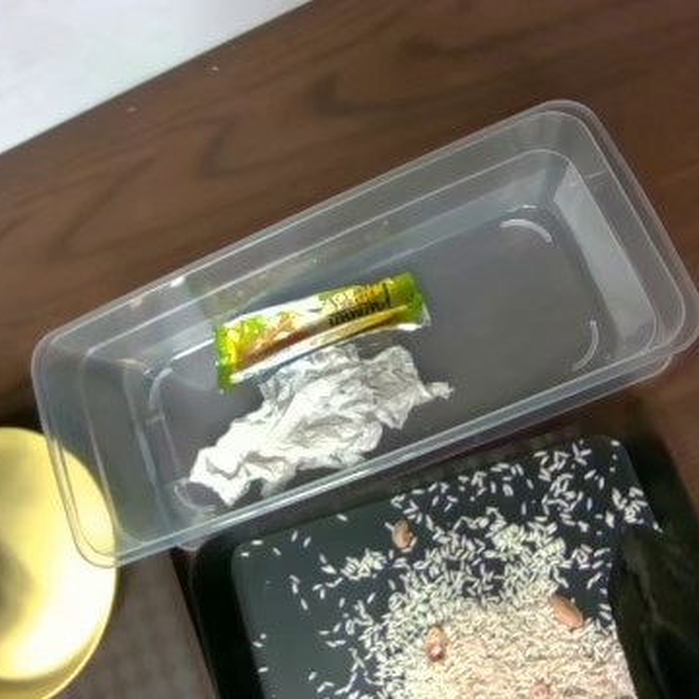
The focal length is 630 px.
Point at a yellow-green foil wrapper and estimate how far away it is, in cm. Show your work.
Location: (278, 332)
Endpoints: (216, 358), (418, 292)
Size in the image = √((418 - 216)² + (358 - 292)²) = 213 px
Actual size ≈ 13.1 cm
Distance = focal length · actual size / size in the image = 630 · 13.1 / 213 = 38.7 cm
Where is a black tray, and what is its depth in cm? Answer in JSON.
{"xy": [282, 620], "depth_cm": 39.0}
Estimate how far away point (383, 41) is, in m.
0.44
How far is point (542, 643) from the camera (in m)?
0.35
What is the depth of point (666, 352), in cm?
26.8
